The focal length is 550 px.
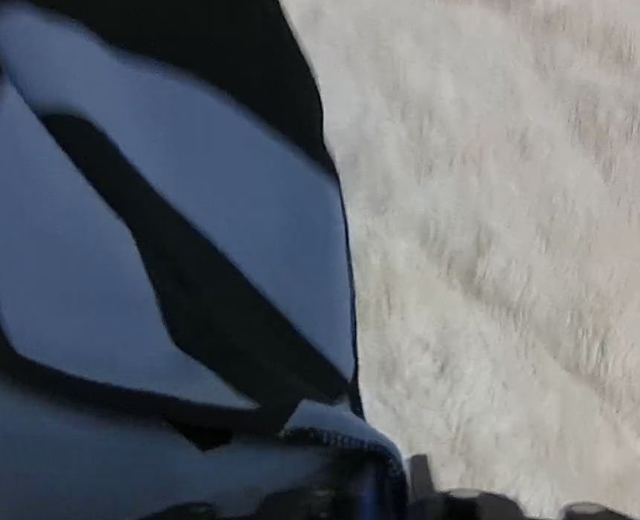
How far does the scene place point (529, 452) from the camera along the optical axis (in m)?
0.193

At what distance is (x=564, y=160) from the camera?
0.245 m

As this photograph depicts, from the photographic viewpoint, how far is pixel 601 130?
0.857ft

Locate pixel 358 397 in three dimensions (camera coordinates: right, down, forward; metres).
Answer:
(0.012, 0.043, 0.172)

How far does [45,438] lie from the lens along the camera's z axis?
133 millimetres

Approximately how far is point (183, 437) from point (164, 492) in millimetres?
16

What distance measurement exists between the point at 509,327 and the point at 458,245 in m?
0.038

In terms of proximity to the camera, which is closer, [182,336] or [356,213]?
[182,336]

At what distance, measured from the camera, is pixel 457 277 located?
20.5 centimetres

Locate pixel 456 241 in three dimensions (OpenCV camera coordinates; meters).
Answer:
(0.052, -0.008, 0.208)

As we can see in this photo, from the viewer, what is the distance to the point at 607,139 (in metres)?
0.262

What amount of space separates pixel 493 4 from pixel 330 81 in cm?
11.7

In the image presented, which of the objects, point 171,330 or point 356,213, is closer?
point 171,330

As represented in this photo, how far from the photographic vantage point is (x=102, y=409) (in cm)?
13.7

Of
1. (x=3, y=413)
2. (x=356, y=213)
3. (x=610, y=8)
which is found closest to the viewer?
(x=3, y=413)

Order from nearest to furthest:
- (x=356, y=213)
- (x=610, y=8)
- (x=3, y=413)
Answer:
(x=3, y=413), (x=356, y=213), (x=610, y=8)

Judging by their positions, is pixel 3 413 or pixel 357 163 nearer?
pixel 3 413

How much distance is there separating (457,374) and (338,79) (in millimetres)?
121

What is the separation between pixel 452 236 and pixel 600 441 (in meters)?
0.113

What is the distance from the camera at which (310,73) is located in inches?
7.89

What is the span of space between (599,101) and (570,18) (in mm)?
55

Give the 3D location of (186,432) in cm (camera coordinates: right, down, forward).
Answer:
(-3.5, 4.3, 13.4)

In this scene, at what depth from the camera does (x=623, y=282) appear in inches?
9.41
